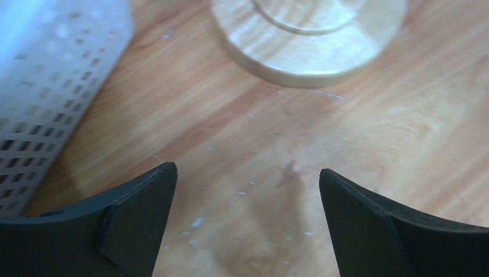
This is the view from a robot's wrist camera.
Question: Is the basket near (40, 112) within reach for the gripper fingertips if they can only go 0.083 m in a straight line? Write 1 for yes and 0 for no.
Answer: 0

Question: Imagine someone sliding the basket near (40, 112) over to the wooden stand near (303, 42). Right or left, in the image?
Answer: Right.

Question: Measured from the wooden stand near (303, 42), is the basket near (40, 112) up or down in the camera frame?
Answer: Down.

